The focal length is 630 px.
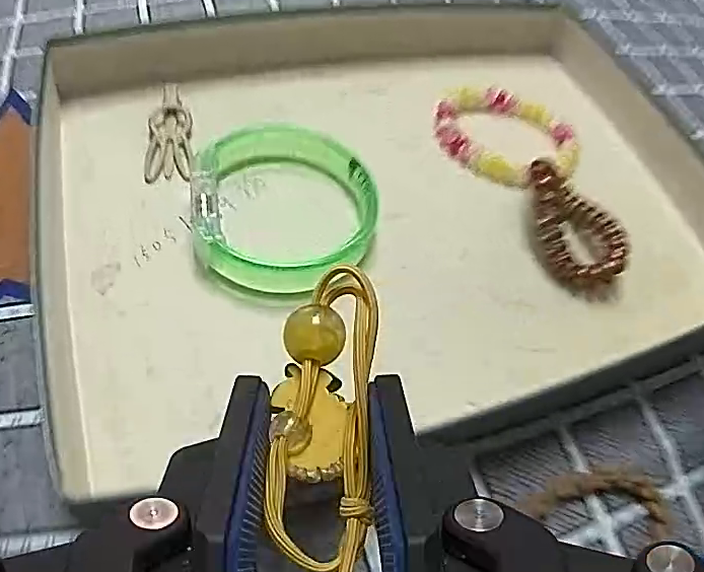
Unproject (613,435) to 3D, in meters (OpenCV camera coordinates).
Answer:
(0.095, 0.055, 0.210)

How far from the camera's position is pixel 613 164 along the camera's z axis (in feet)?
0.969

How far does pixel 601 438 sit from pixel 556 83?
0.209 m

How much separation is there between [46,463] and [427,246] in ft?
0.523

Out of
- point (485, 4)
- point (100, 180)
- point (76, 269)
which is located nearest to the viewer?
point (76, 269)

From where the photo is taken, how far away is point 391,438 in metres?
0.096

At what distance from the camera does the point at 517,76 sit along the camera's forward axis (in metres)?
0.325

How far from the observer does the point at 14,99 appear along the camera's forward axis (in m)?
0.265

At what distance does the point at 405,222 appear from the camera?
24.8 centimetres

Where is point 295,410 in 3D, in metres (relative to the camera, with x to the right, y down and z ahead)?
(-0.011, 0.025, 0.122)

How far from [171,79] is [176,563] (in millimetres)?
251

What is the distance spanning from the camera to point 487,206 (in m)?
0.261

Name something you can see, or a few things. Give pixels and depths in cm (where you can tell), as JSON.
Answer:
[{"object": "brown bead bracelet", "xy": [574, 235]}, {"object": "braided brown bracelet", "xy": [602, 496]}, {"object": "amber bead", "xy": [314, 334], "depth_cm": 12.9}, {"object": "grey tray", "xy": [68, 482], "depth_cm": 14.6}, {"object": "green bangle", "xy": [287, 208]}]

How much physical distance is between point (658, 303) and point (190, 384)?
0.192m

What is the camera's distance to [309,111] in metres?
0.281

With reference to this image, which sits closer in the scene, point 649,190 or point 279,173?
point 279,173

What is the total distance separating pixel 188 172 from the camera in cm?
24.6

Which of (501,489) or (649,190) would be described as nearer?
(501,489)
